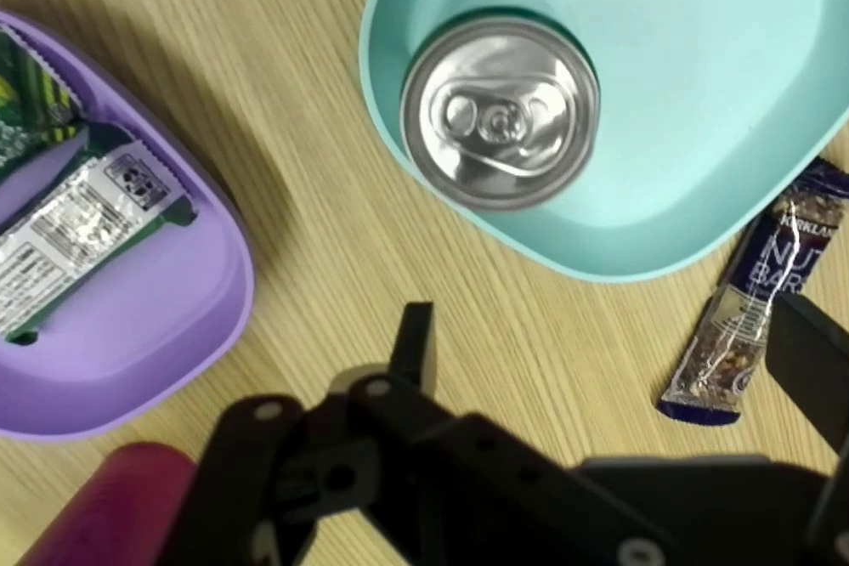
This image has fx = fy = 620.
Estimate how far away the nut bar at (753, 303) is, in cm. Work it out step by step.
Physical size: about 15.8 cm
Endpoints: (681, 421), (837, 168)
Apparent size = sqrt((837 - 681)^2 + (421 - 168)^2) = 297 px
Depth = focal length * physical size / apparent size = 620 * 15.8 / 297 = 33.0 cm
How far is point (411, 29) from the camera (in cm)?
25.4
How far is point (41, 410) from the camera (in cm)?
31.3
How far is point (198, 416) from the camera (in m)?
0.344
